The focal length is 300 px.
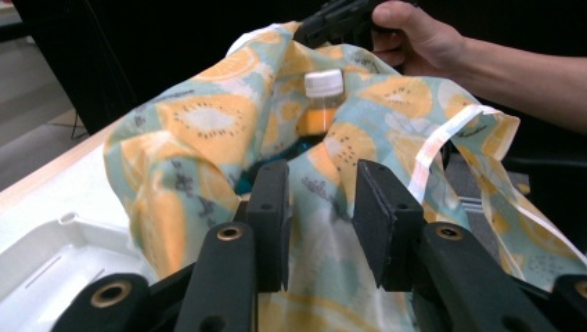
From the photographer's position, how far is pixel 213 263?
0.199ft

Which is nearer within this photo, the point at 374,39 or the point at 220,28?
the point at 374,39

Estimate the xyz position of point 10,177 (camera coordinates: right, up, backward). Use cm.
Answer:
(-141.6, -5.9, -148.9)

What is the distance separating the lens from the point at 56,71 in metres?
1.122

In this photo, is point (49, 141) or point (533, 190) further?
point (49, 141)

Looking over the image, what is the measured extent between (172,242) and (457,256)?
77 mm

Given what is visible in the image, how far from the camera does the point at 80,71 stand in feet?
3.917

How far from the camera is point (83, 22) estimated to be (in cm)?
114.3

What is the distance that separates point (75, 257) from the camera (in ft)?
0.989

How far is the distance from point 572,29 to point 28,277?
125.8cm

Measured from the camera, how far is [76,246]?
311mm

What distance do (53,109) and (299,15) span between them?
54.04 inches

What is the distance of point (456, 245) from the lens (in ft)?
0.212

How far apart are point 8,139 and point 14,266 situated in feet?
5.020

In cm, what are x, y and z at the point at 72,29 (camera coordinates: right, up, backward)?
(-83.1, 51.3, -111.9)

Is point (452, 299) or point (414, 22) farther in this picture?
point (414, 22)

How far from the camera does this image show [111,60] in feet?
4.153
